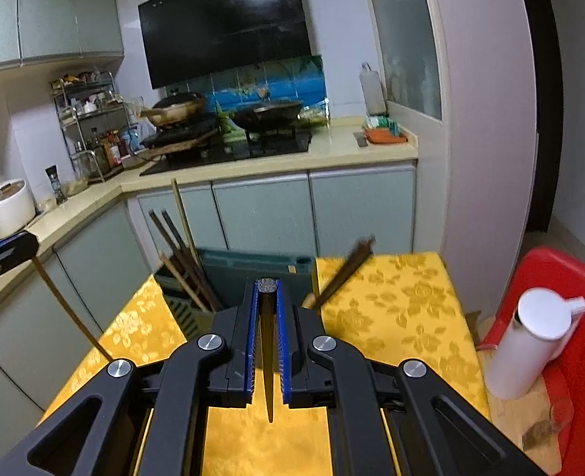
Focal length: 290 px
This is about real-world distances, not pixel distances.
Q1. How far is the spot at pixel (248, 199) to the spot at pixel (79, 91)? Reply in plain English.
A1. My estimate is 111.1 cm.

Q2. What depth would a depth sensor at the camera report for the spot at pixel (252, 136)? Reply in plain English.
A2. The camera is 128.2 cm from the spot at pixel (252, 136).

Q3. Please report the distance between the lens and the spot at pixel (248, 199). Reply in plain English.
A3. The spot at pixel (248, 199) sits about 105.9 cm away.

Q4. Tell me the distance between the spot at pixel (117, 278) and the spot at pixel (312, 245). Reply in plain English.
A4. They're about 83.2 cm apart.

